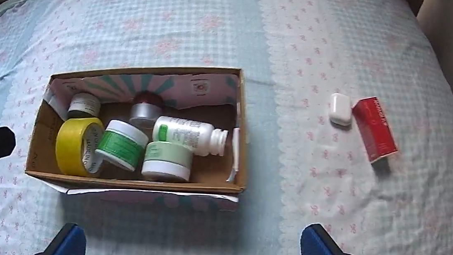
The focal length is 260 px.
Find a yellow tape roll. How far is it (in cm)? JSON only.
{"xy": [77, 146], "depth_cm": 33.2}
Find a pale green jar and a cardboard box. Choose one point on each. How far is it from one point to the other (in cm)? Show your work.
Pale green jar: pixel (167, 162), depth ≈ 33.9 cm
Cardboard box: pixel (239, 128), depth ≈ 31.3 cm
Difference in the image plane ≈ 10.1 cm
Depth difference = 33.9 - 31.3 = 2.6 cm
Total distance = sqrt(difference in the image plane^2 + depth difference^2) = sqrt(10.1^2 + 2.6^2) = 10.4 cm
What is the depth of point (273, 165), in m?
0.385
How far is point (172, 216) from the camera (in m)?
0.377
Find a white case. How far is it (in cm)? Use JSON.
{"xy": [341, 110], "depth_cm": 37.7}
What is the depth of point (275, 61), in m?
0.432
